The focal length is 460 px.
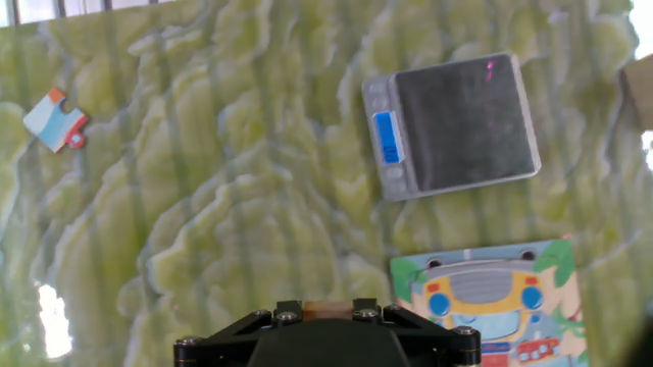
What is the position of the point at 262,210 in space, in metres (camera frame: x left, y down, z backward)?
(0.057, 0.017, -0.387)

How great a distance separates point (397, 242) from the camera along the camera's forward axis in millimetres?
387

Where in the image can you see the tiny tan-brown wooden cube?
[327,308]

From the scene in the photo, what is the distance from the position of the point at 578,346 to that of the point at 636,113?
20.1cm

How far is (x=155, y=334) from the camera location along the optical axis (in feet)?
1.258

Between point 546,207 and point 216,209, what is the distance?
0.908ft

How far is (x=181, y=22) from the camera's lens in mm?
393

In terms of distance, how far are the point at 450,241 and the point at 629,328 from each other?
0.165m

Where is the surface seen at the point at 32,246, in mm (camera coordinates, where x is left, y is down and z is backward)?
(249, 47, -386)

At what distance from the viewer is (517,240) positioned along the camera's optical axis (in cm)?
38.7

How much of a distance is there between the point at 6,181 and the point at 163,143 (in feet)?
0.445

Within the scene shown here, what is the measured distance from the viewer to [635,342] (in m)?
0.383

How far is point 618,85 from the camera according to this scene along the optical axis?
393 millimetres

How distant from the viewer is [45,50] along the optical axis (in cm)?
39.1

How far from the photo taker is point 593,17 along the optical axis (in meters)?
0.395
